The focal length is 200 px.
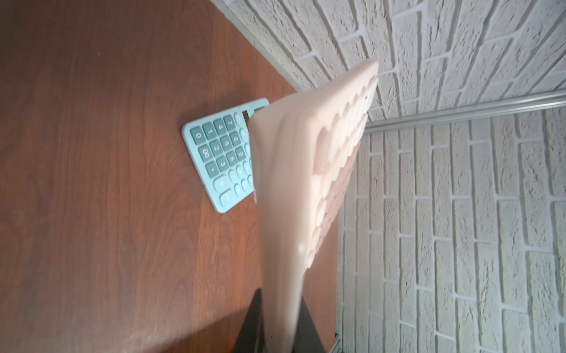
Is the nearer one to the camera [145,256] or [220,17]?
[145,256]

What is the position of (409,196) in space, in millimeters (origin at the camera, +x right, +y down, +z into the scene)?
(429, 45, 651)

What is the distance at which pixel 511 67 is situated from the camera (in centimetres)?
42.4

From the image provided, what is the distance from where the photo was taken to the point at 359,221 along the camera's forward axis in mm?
722

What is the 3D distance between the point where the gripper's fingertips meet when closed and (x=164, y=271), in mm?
188

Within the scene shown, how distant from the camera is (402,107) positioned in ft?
2.006

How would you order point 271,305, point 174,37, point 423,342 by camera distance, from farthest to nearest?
point 423,342 > point 174,37 > point 271,305

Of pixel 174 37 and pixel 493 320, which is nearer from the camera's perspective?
pixel 174 37

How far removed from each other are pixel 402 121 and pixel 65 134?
787 millimetres

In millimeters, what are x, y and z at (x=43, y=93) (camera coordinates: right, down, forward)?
(-179, -64, 151)

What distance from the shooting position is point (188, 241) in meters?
0.248

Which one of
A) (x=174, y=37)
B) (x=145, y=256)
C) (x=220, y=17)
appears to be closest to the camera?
(x=145, y=256)

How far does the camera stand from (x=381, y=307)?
65.6 centimetres

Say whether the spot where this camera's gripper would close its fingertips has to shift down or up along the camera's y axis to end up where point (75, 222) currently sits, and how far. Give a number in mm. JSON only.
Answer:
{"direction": "up", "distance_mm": 19}

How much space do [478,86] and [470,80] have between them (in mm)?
44

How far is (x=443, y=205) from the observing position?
599 mm

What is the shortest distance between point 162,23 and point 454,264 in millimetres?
823

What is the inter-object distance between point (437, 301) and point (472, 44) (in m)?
0.619

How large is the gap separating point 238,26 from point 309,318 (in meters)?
0.390

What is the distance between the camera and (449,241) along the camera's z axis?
582mm

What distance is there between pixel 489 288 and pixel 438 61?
0.562 metres

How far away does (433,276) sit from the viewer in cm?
59.3

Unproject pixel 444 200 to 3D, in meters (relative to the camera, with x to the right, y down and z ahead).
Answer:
(0.503, 0.051, 0.599)

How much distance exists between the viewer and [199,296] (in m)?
0.261

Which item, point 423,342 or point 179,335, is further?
point 423,342

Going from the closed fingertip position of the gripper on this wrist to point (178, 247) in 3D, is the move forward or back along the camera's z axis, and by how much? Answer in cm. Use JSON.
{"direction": "forward", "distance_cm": 14.2}

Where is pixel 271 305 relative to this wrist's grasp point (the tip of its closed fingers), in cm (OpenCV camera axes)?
(-0.2, -1.7, -3.8)
